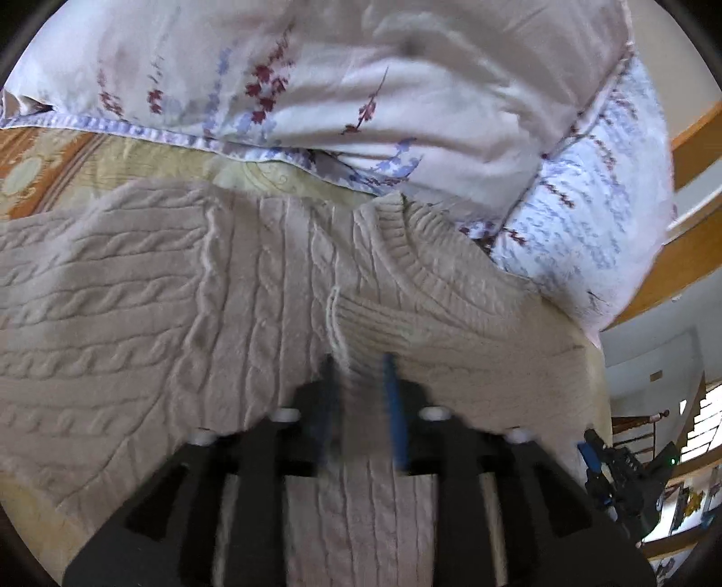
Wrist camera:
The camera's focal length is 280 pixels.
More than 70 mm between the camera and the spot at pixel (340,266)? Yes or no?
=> yes
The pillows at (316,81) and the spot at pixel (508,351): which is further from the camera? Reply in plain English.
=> I'd go with the spot at pixel (508,351).
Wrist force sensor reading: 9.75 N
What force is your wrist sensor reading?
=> 9.75 N
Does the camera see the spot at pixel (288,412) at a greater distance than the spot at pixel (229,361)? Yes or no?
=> no
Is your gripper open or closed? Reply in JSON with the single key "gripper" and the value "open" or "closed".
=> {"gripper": "open"}
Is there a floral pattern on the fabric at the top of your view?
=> Yes, it has a pattern of red and blue-purple sprigs.
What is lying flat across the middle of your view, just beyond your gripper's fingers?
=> A beige cable-knit sweater
